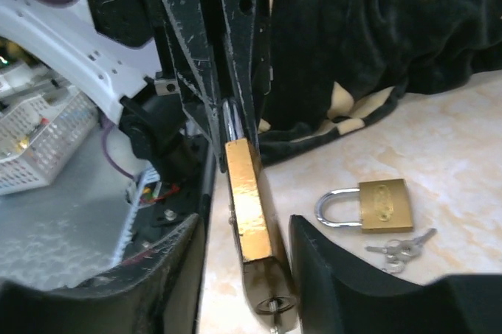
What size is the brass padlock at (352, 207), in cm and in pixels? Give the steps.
Actual span ~ 10.0 cm
Edge pixels: (315, 209), (409, 205)
Span in the image = sqrt((409 - 315)**2 + (209 - 205)**2) = 94 px
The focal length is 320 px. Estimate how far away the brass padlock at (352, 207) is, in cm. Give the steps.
Depth = focal length * actual span / span in the image = 320 * 10.0 / 94 = 34.0 cm
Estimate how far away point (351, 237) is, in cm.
34.0
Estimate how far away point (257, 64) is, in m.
0.19
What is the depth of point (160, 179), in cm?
51.7
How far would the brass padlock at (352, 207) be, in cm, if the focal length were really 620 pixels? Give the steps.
Depth = focal length * actual span / span in the image = 620 * 10.0 / 94 = 66.0 cm
